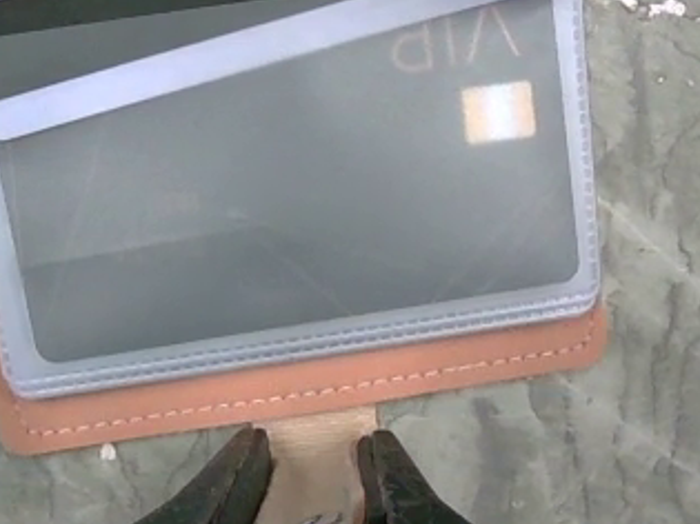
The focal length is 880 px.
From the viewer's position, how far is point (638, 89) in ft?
0.489

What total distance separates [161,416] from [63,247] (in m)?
0.032

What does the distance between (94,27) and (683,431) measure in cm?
12.2

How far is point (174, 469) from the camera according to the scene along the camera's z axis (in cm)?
15.0

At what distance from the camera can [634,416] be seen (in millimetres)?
158

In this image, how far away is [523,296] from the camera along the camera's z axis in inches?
5.72

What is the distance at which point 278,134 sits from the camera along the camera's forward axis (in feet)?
0.440

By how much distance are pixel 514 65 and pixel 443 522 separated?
0.243 ft

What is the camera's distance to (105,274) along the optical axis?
5.34 inches

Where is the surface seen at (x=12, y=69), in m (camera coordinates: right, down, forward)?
(-0.049, -0.028, 0.128)

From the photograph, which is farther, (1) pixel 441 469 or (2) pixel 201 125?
(1) pixel 441 469

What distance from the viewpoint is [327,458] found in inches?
5.88

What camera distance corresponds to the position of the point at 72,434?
14.5cm

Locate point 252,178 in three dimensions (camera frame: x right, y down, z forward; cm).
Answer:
(-1.5, -1.2, 13.5)

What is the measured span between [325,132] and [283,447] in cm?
5.4

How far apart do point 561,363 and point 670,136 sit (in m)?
0.043

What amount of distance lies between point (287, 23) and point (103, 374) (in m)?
0.062

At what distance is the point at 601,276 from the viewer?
0.152 meters

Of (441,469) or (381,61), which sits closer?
(381,61)

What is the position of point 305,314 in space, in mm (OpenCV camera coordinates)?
(-7, 8, 140)
